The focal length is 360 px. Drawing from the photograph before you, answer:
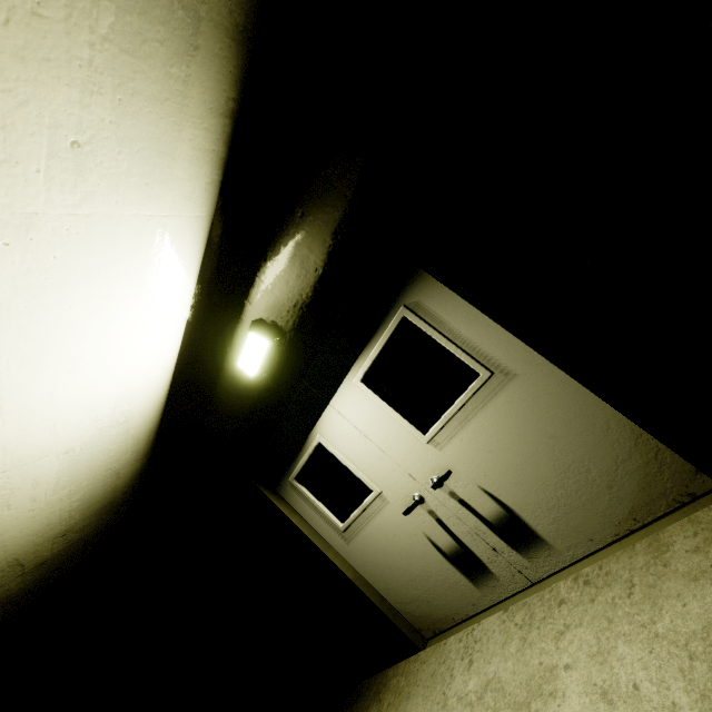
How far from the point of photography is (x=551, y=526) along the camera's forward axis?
8.41 feet

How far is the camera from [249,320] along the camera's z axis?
10.6 feet

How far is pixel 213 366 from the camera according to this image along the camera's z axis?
145 inches

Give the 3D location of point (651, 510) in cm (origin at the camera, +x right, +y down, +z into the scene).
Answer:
(183, 96, 221)

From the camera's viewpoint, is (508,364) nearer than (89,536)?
Yes

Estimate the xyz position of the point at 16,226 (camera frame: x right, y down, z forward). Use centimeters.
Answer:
(-158, -60, 166)

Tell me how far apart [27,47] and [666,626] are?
3665 mm

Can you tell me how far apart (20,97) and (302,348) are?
2.07 meters

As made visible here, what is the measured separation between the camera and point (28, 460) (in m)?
2.66

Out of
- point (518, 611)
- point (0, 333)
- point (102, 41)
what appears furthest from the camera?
point (518, 611)

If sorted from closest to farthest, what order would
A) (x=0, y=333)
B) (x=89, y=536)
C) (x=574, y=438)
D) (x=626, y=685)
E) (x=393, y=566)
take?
1. (x=626, y=685)
2. (x=0, y=333)
3. (x=574, y=438)
4. (x=393, y=566)
5. (x=89, y=536)

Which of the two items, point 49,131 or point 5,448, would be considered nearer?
point 49,131

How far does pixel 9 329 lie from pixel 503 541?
3.54 meters

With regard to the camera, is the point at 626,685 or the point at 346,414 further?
the point at 346,414

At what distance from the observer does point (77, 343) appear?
233cm

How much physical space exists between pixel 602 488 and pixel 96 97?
3.49 meters

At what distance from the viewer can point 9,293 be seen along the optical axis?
1819 mm

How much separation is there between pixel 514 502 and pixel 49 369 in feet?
10.9

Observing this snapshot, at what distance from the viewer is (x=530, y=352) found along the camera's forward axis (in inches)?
89.2

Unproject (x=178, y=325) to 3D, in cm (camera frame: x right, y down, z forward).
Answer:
(-150, -26, 301)

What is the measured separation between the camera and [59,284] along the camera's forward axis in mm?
1991

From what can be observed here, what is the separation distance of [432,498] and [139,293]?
2.75 m

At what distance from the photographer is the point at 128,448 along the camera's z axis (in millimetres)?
3645
